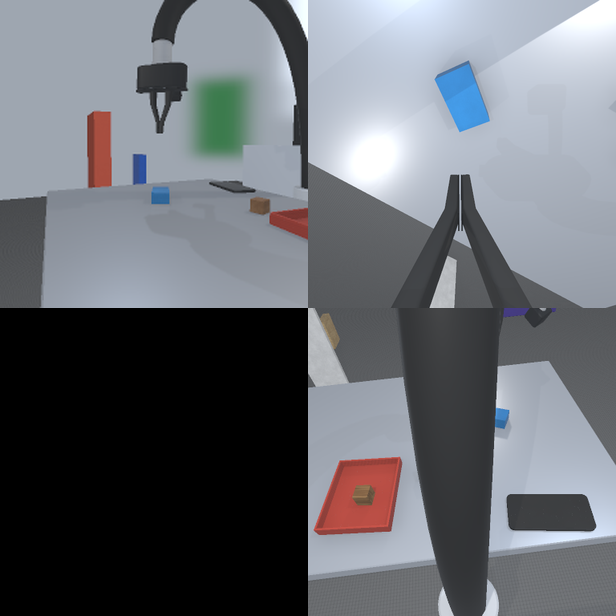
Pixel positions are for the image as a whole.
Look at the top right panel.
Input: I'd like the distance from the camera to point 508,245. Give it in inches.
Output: 17.5 inches
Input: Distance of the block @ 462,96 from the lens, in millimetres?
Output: 235 millimetres
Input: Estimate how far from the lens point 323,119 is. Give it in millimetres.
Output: 286 millimetres
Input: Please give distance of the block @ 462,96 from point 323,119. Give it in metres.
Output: 0.210 metres
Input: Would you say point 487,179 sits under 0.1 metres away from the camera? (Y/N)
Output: N
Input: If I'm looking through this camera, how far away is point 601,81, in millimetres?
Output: 247 millimetres
